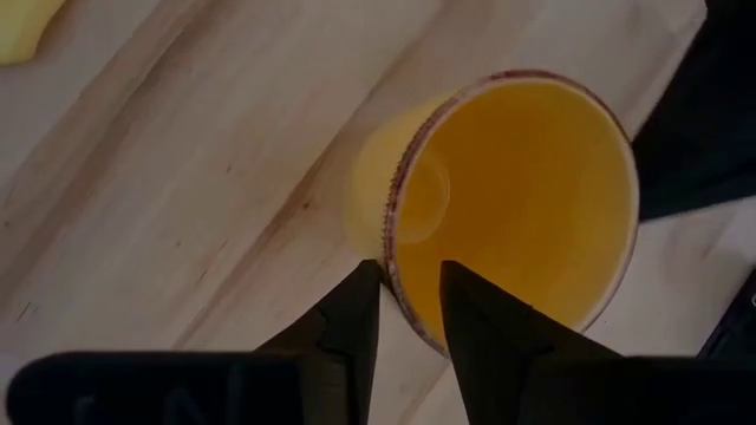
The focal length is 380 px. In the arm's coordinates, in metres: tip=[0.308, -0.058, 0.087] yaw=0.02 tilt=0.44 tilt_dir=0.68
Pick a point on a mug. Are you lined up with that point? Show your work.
Mug: at (491, 187)
Where the gripper would land: (337, 240)
Gap right in the image: about 0.047 m
Gap up in the image: about 0.027 m
Image right, in the arm's axes = (cos(yaw), sin(yaw)) = (cos(0.02), sin(0.02)) = (1.000, 0.020)
Image up, in the arm's axes = (-sin(yaw), cos(yaw)) = (-0.020, 1.000)
Move = gap right * image right + gap up * image up = 0.047 * (1.000, 0.020) + 0.027 * (-0.020, 1.000) = (0.046, 0.028) m
Target = tip + move = (0.308, -0.058) + (0.046, 0.028) = (0.354, -0.030) m
Distance to move = sqrt(0.046^2 + 0.028^2) = 0.054 m
Lined up (within 0.02 m)? 0.054 >= 0.02, so no
